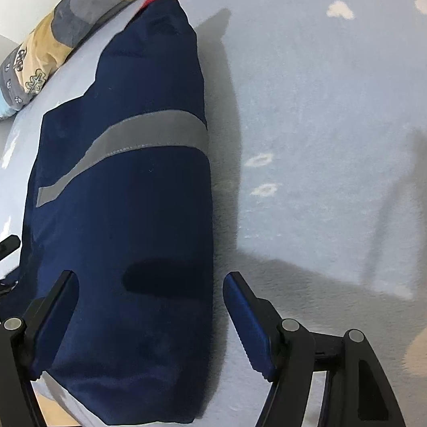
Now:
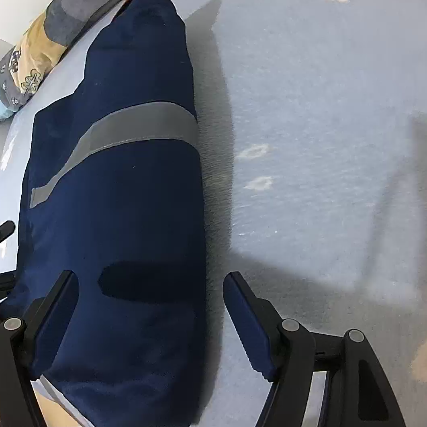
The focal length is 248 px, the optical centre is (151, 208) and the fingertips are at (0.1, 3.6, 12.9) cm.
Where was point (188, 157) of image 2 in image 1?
[200, 164]
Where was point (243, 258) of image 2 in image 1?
[248, 259]
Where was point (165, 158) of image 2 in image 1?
[179, 165]
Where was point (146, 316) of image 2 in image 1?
[152, 312]
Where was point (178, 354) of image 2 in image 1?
[185, 348]
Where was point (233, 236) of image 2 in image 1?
[239, 238]
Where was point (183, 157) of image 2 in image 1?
[195, 164]
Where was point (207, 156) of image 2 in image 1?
[216, 164]
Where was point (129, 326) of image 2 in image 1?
[135, 322]
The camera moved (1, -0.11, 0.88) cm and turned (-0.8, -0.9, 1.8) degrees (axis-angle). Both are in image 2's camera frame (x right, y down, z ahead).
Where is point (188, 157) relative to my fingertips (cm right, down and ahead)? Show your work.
Same point in image 1: (200, 164)
Lens distortion: small
Corrected for the turn = (200, 164) rotated by (0.8, 0.9, -1.8) degrees = (203, 159)
Parallax in x = 203 - 188 = 15 px
Pixels from centre = 203 - 151 = 52 px
Depth = (focal length * move right - pixels from centre * move ahead) / parallax = (248 * 1 - 52 * 0.88) / 15 = (248 - 45.76) / 15 = 202.24 / 15 = 13.5 cm
Right of the camera: about 2.1 cm
Down from the camera: about -2.9 cm
From the fingertips = (right, down, depth) - fingertips = (2.1, -2.9, 13.5) - (0.1, 3.6, 12.9) = (2.0, -6.5, 0.6) cm
Would closing now pinch that exact spot? no
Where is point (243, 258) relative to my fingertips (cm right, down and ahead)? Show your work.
Same point in image 1: (248, 259)
Lens distortion: too large to triangulate
Estimated depth: about 12.8 cm
Right of the camera: about 5.1 cm
Down from the camera: about 2.8 cm
From the fingertips = (right, down, depth) - fingertips = (5.1, 2.8, 12.8) - (0.1, 3.6, 12.9) = (5.0, -0.8, -0.1) cm
Would closing now pinch that exact spot? maybe
